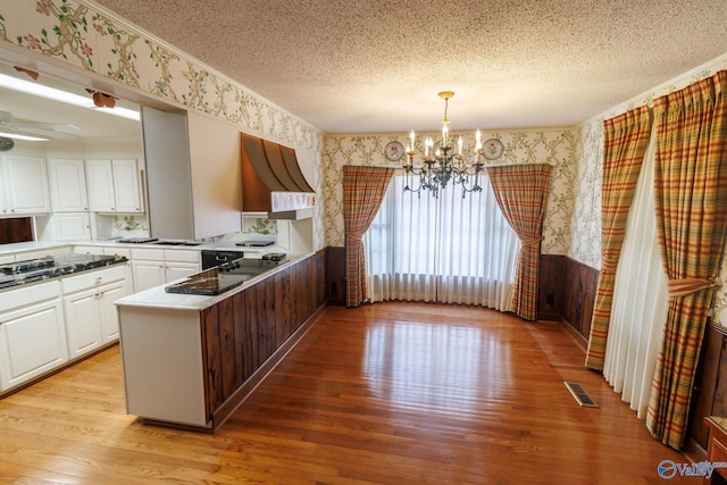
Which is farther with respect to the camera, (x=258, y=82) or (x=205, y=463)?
(x=258, y=82)

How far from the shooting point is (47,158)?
4.42 metres

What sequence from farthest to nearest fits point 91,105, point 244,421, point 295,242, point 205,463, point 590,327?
point 295,242 > point 590,327 > point 91,105 > point 244,421 > point 205,463

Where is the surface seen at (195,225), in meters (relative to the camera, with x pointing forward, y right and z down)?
(2.32, -1.19, -0.12)

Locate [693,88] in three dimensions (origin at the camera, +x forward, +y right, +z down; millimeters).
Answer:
(2113, 2127, -996)

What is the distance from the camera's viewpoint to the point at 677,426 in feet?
7.02

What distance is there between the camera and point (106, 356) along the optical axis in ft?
11.4

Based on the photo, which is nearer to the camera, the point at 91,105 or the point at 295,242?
the point at 91,105

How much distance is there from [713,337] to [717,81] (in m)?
1.57

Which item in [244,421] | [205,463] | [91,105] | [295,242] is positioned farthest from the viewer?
[295,242]

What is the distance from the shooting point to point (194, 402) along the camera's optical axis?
231 cm

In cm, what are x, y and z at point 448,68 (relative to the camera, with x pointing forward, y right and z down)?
(234, 60, -124)

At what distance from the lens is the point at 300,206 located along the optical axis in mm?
3393

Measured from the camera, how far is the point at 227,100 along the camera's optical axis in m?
2.64

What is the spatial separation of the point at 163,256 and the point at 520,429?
4.47m

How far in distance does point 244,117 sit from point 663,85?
3.44 meters

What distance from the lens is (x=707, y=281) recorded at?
207 cm

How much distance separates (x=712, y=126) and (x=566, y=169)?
2.36 meters

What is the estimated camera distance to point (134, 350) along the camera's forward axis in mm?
2346

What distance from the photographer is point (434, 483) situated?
193cm

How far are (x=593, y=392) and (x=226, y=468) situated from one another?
2.96m

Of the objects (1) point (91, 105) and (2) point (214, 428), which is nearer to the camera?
(2) point (214, 428)

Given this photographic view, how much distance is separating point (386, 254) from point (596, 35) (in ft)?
12.1
